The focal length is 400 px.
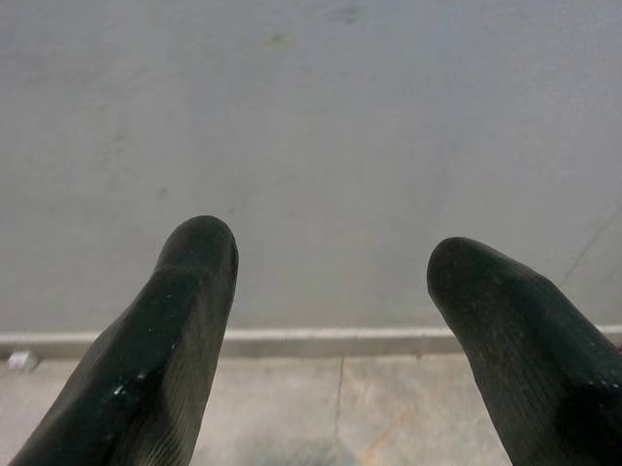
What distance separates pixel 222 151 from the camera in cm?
49.7

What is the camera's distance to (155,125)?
46.6 cm

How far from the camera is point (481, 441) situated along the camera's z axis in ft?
2.475

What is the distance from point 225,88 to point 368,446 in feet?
2.231

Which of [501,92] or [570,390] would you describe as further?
[501,92]

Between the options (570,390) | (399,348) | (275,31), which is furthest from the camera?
(399,348)

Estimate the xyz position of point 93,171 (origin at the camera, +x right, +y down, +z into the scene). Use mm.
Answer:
(-281, -80, 500)

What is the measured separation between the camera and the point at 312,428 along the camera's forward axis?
2.507 feet

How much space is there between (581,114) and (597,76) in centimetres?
4.9

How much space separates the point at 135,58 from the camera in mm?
414

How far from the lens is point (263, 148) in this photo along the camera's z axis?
499 mm

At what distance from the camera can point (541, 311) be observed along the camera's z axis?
0.067m

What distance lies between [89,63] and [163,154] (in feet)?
0.408

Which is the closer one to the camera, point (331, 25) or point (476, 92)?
point (331, 25)

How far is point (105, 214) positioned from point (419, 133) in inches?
17.41

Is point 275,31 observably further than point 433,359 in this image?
No

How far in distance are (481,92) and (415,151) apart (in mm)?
105

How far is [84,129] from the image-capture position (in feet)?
1.515

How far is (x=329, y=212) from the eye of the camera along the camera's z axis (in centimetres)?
58.1

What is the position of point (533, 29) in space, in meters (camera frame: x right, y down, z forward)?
(0.244, -0.226, 0.427)

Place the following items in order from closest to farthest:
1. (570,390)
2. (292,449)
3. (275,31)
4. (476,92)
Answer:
(570,390) → (275,31) → (476,92) → (292,449)

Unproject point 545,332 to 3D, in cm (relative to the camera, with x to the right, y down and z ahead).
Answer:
(3.8, 1.6, 6.4)

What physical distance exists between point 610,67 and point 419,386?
648mm
